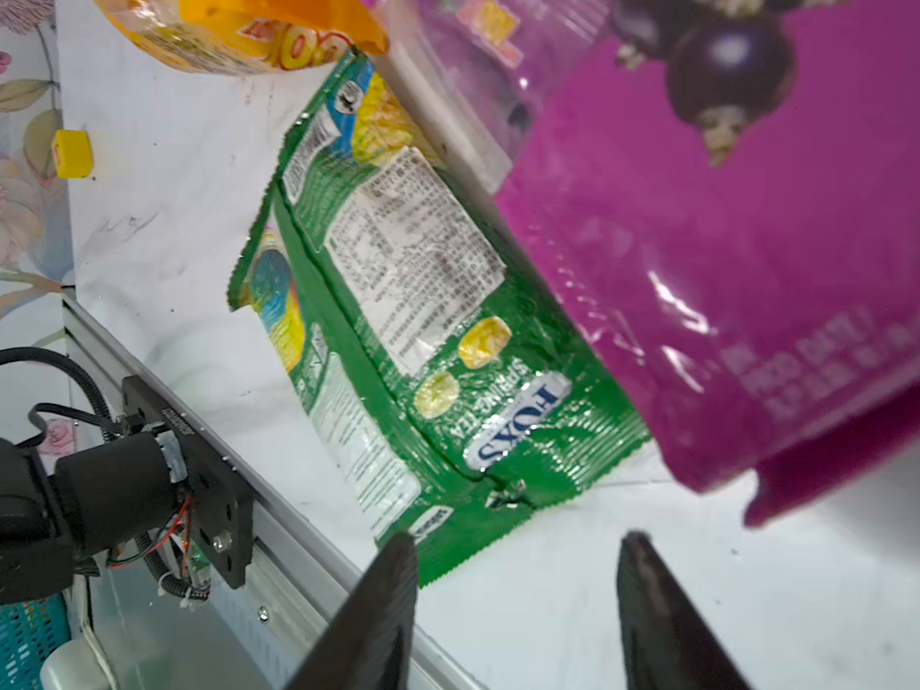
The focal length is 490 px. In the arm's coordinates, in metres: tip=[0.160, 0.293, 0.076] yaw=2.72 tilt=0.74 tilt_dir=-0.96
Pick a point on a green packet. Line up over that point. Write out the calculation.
Green packet: at (474, 417)
Spot straight below the gripper: (634, 448)
Gap right in the picture ≈ -0.043 m
Gap up in the picture ≈ 0.005 m
Picture right, in the arm's axes = (cos(yaw), sin(yaw)) = (cos(2.72), sin(2.72)) = (-0.912, 0.409)
Picture up, in the arm's axes = (-sin(yaw), cos(yaw)) = (-0.409, -0.912)
Move = gap right · picture right + gap up · picture up = -0.043 · (-0.912, 0.409) + 0.005 · (-0.409, -0.912) = (0.037, -0.022) m
New position = tip + move = (0.160, 0.293) + (0.037, -0.022) = (0.197, 0.271) m
Distance to move = √(0.037² + (-0.022)²) = 0.043 m
Lined up already (within 0.02 m)? 0.043 ≥ 0.02, so no
